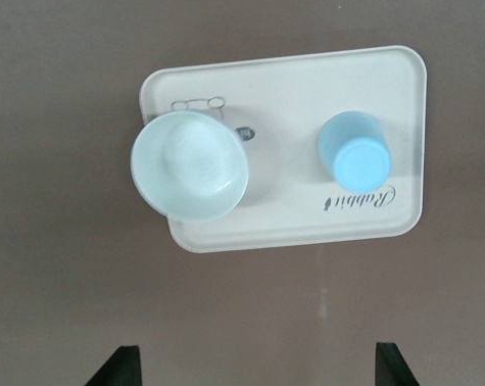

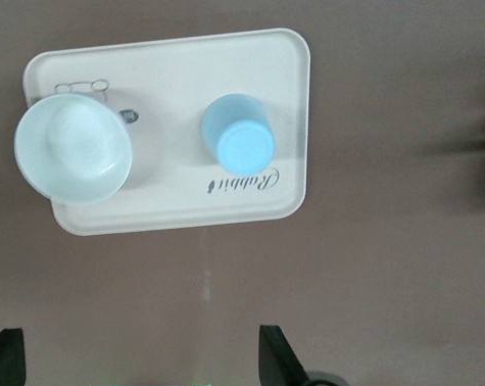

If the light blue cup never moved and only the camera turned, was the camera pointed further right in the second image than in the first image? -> Yes
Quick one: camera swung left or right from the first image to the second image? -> Right
